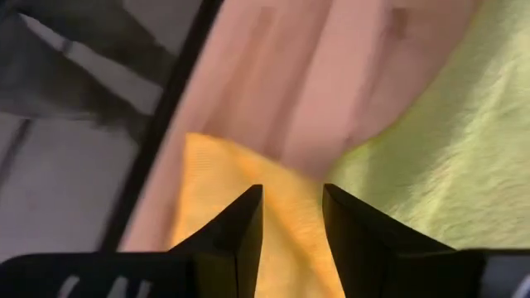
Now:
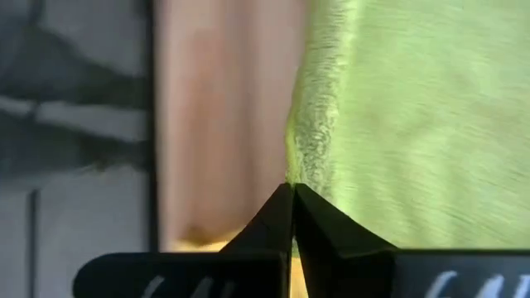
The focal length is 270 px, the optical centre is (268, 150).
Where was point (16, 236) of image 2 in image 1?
out of view
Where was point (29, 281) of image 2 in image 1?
out of view
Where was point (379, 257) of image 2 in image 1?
on the gripper
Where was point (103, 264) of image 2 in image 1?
on the gripper
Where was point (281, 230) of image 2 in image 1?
on the gripper
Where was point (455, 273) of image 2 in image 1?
on the gripper
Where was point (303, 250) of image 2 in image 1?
on the gripper
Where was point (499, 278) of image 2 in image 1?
on the gripper
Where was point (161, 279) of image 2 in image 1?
on the gripper
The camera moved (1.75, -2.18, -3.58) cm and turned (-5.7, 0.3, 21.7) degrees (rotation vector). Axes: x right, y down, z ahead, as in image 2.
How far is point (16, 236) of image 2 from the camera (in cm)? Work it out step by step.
Same point in image 1: out of view, so can't triangulate
Estimated depth ≈ 31.6 cm
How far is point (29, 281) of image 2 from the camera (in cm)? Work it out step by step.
Same point in image 1: out of view, so can't triangulate
Estimated depth ≈ 31.0 cm
